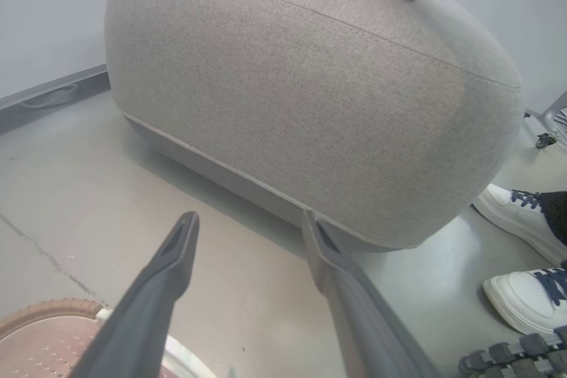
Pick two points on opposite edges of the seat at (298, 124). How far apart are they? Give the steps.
Physical size ≈ 51.7 cm
Edge pixels: (130, 124), (521, 124)
Apparent size = 521 − 130 = 391 px
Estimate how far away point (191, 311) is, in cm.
34.4
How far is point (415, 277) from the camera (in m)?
0.448
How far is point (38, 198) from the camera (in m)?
0.417
